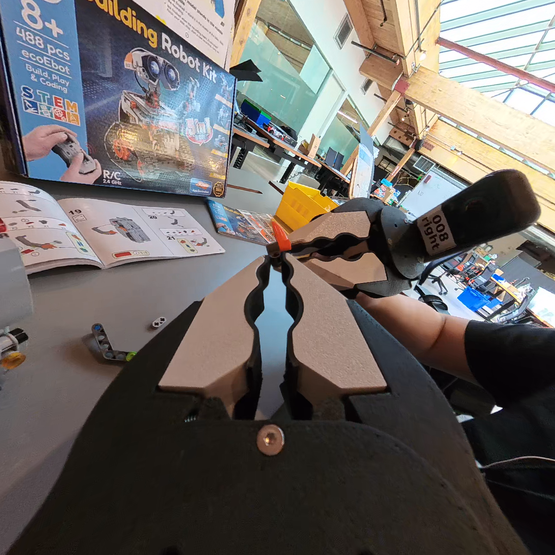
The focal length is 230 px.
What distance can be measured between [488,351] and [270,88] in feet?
19.406

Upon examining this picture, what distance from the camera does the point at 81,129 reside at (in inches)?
11.23

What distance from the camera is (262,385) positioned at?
246mm

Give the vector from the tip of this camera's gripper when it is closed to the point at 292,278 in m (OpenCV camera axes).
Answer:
(0.008, 0.015, -0.044)

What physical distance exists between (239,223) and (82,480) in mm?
494

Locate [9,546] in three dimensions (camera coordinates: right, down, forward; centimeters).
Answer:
(-12.8, 12.8, 11.1)

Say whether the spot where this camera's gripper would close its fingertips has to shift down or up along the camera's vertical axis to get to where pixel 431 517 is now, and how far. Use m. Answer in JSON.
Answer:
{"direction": "down", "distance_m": 0.056}

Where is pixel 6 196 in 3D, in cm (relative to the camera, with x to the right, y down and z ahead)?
(-26.7, -8.0, 22.9)

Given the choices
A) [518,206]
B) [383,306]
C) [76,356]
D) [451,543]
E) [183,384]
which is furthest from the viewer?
[383,306]

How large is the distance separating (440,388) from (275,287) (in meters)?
0.961

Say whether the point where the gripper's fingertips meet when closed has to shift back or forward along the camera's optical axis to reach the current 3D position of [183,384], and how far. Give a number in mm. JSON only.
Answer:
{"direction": "back", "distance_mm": 88}

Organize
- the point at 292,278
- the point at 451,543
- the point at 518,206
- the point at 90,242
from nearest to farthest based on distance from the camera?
the point at 451,543 → the point at 292,278 → the point at 518,206 → the point at 90,242

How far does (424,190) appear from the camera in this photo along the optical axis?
135.53 inches

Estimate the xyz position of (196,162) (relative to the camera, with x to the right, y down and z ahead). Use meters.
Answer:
(-0.150, -0.213, 0.430)

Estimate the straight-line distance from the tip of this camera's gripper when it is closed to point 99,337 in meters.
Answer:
0.164

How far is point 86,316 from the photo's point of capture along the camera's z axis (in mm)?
206

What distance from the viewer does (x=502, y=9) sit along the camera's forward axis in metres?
4.312

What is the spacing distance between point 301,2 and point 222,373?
6.160 metres

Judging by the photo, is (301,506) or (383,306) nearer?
(301,506)

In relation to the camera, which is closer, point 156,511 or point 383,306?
point 156,511

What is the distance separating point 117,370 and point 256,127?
2758 millimetres

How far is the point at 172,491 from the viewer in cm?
4.3

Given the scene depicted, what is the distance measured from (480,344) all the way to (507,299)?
20.103ft

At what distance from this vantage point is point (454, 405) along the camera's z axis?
984 millimetres

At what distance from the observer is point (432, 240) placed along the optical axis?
0.717ft

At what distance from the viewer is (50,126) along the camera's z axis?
263 millimetres

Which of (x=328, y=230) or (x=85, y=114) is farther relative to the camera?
(x=85, y=114)
